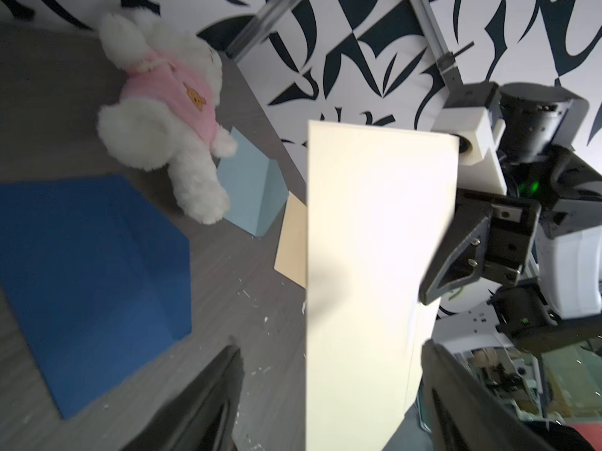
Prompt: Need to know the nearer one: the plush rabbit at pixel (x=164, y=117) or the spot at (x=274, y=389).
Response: the plush rabbit at pixel (x=164, y=117)

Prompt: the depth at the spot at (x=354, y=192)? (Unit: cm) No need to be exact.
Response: 10 cm

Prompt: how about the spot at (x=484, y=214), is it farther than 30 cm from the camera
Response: no

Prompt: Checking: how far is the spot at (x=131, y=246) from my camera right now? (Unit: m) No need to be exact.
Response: 0.35 m

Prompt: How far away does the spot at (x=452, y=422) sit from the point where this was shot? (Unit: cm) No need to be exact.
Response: 7 cm

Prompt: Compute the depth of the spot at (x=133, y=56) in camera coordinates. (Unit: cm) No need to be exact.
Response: 33 cm

